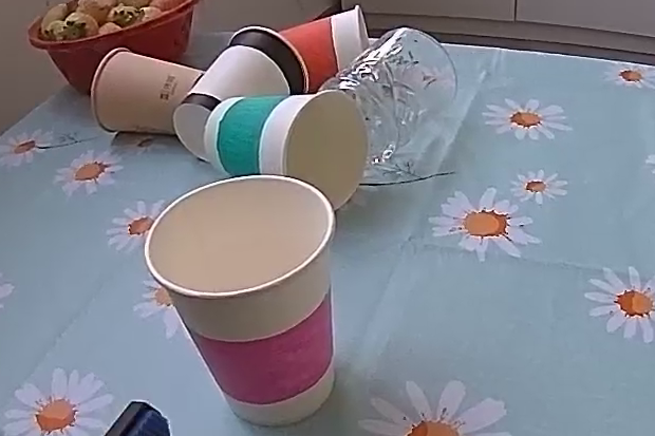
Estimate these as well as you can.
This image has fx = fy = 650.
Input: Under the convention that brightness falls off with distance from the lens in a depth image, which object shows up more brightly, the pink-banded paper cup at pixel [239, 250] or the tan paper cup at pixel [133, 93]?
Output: The pink-banded paper cup
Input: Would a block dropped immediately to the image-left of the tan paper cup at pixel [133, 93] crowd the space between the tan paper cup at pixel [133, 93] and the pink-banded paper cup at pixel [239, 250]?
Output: No
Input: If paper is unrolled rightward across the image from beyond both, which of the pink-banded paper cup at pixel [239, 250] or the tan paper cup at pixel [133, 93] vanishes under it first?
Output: The tan paper cup
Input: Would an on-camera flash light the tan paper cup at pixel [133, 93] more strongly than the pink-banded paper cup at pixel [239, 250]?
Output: No
